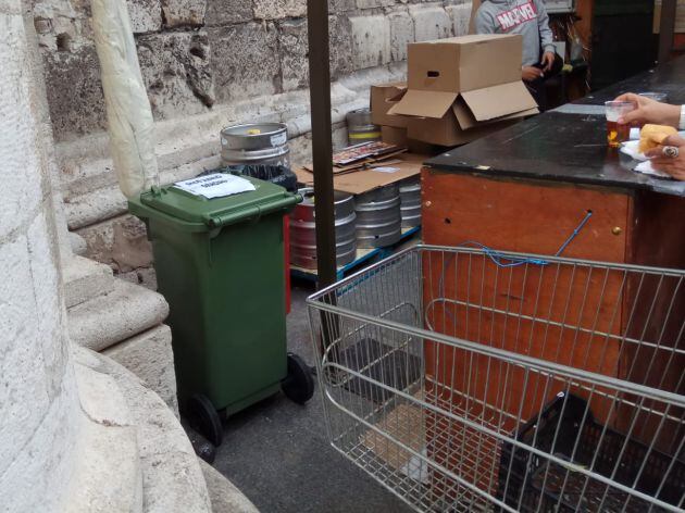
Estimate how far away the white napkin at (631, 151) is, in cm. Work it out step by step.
Endpoints: (622, 143), (645, 159)
True size: about 8.7 cm
Size in the image = sqrt((645 - 622)^2 + (159 - 143)^2) = 28 px
Focal length: about 720 px
Depth = focal length * true size / size in the image = 720 * 8.7 / 28 = 223.7 cm
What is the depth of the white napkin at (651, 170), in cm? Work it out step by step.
Endpoints: (634, 167), (670, 177)
True size: about 10.3 cm
Size in the image = sqrt((670 - 634)^2 + (177 - 167)^2) = 37 px
Depth = focal length * true size / size in the image = 720 * 10.3 / 37 = 200.4 cm
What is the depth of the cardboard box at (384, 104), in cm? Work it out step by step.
Endpoints: (392, 82), (392, 127)
True size: about 33.2 cm
Size in the image = 127 - 82 = 45 px
Depth = focal length * true size / size in the image = 720 * 33.2 / 45 = 531.2 cm
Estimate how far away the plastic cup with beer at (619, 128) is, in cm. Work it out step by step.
Endpoints: (619, 100), (614, 147)
True size: about 15.0 cm
Size in the image = sqrt((619 - 614)^2 + (147 - 100)^2) = 47 px
Depth = focal length * true size / size in the image = 720 * 15.0 / 47 = 229.8 cm
